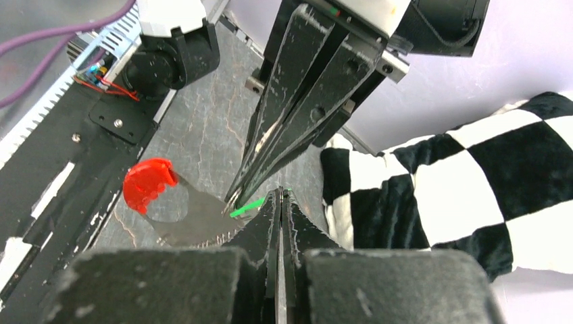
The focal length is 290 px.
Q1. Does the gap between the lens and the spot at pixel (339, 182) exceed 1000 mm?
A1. no

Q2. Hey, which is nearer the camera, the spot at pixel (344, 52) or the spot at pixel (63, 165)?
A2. the spot at pixel (344, 52)

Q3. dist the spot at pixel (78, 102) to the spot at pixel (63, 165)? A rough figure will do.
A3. approx. 85 mm

